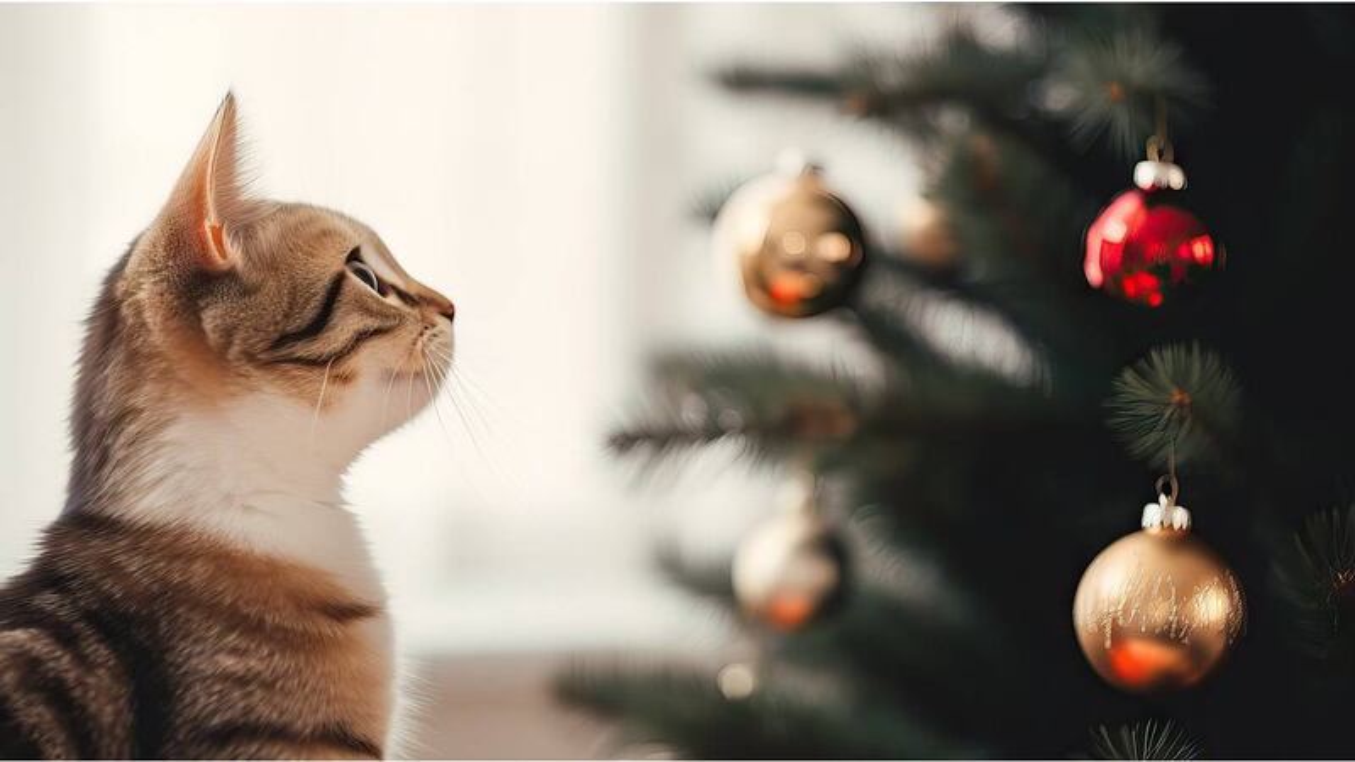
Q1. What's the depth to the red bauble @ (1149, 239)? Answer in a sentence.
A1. From the viewpoint of this photo, the red bauble @ (1149, 239) is 28.0 inches away.

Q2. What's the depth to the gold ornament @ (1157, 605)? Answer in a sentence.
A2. From the viewpoint of this photo, the gold ornament @ (1157, 605) is 25.7 inches away.

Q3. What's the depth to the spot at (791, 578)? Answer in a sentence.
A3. From the viewpoint of this photo, the spot at (791, 578) is 39.8 inches away.

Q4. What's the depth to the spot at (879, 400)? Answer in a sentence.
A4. From the viewpoint of this photo, the spot at (879, 400) is 35.5 inches away.

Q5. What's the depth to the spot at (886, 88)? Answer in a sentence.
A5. From the viewpoint of this photo, the spot at (886, 88) is 36.3 inches away.

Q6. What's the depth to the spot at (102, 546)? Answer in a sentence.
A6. From the viewpoint of this photo, the spot at (102, 546) is 18.8 inches away.

